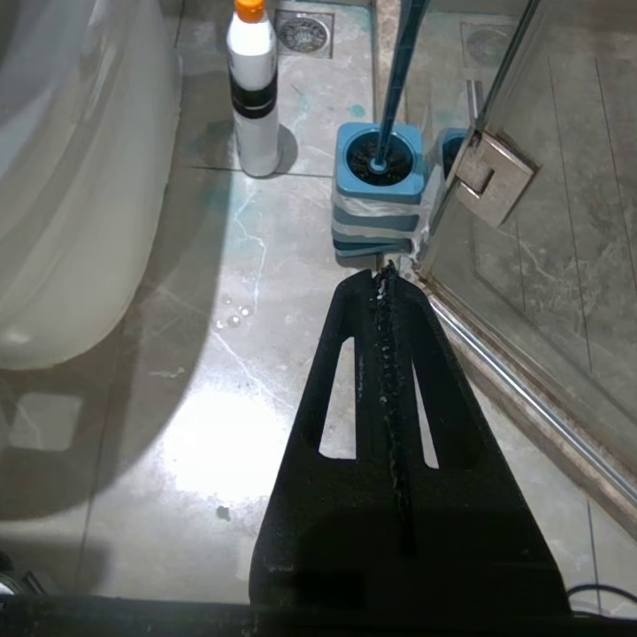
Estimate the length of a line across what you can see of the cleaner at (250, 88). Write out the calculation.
Actual span ≈ 5.6 cm
Opposite edges: (230, 89), (276, 88)
Span in the image = sqrt((276 - 230)^2 + (89 - 88)^2) = 46 px
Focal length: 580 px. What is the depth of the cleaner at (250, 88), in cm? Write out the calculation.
Distance = focal length * actual span / span in the image = 580 * 5.6 / 46 = 70.6 cm
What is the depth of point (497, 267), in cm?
59.7
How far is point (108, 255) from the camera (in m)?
0.650
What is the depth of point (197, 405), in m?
0.706
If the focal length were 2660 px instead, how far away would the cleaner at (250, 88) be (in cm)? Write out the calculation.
Distance = focal length * actual span / span in the image = 2660 * 5.6 / 46 = 323.8 cm
